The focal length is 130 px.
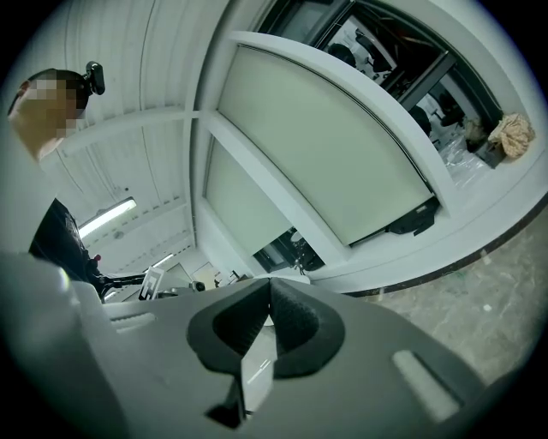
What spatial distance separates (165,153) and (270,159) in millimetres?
1579

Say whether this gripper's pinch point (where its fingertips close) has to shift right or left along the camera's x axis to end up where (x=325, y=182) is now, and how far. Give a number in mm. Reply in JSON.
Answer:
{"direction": "right", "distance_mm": 388}

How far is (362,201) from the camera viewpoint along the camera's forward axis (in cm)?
74.9

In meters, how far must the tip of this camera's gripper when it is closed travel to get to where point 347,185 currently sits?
0.878

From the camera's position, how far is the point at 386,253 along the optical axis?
0.656 m

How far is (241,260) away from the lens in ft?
7.333

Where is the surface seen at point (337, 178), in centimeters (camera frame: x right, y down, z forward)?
(44.3, -24.9, 80.1)

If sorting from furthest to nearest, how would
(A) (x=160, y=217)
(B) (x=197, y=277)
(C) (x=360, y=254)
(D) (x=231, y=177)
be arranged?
(B) (x=197, y=277), (A) (x=160, y=217), (D) (x=231, y=177), (C) (x=360, y=254)

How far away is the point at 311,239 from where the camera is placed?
1.030 m

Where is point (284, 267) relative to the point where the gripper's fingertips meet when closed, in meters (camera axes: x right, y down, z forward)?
(0.210, 0.814, 1.934)

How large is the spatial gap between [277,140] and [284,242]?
4.188 feet

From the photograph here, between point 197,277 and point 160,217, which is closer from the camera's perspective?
point 160,217

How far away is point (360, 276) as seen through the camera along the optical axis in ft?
2.738

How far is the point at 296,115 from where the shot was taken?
30.23 inches

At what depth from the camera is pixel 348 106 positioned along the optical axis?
559 millimetres

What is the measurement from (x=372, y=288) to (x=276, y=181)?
45.78 inches

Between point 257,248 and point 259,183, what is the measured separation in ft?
4.033

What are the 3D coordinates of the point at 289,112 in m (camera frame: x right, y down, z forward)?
(0.126, -0.746, 0.787)

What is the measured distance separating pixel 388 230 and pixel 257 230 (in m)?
1.488

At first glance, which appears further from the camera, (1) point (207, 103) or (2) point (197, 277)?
(2) point (197, 277)

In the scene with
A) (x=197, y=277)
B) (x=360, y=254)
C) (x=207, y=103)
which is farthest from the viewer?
(x=197, y=277)

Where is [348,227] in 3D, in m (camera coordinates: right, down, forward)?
(0.579, 0.091, 0.890)

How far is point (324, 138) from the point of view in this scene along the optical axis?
73.6 cm

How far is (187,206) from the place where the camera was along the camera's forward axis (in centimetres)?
250.8

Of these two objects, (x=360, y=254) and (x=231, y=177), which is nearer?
(x=360, y=254)

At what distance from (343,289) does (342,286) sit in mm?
38

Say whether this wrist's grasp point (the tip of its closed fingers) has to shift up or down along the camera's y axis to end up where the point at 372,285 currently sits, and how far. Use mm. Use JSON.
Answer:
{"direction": "down", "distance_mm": 493}
